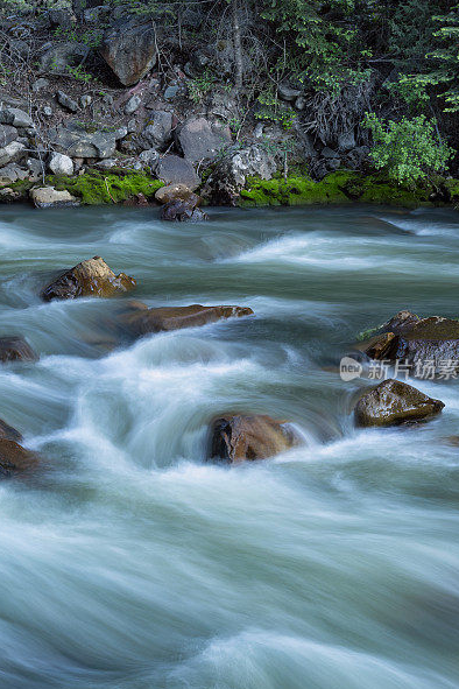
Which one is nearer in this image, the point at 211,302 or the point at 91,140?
the point at 211,302

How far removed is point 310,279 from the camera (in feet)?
30.2

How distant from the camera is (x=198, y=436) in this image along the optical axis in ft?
16.3

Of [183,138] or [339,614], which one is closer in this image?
[339,614]

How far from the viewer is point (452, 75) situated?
1288 cm

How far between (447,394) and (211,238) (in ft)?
18.8

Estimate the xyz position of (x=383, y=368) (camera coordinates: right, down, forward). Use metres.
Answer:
(1.20, 0.19, 5.92)

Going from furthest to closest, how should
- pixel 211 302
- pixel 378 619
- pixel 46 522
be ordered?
pixel 211 302
pixel 46 522
pixel 378 619

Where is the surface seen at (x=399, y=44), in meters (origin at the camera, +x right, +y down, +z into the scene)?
(3.29, -5.81, 14.92)

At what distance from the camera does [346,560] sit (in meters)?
3.77

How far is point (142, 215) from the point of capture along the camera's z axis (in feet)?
41.4

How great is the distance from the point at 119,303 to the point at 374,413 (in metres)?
3.28

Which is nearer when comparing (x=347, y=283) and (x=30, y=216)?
(x=347, y=283)

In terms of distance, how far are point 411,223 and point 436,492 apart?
8505 millimetres

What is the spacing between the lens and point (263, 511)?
14.0 ft

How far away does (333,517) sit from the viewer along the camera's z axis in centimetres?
423

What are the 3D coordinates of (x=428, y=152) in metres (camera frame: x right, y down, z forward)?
(3.38, -3.27, 13.05)

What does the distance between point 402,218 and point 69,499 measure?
940cm

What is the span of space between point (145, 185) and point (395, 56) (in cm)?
587

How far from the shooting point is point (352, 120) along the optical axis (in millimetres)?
15136

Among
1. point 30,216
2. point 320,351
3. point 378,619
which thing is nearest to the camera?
point 378,619

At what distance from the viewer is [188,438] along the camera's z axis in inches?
197

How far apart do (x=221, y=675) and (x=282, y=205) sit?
37.7 feet
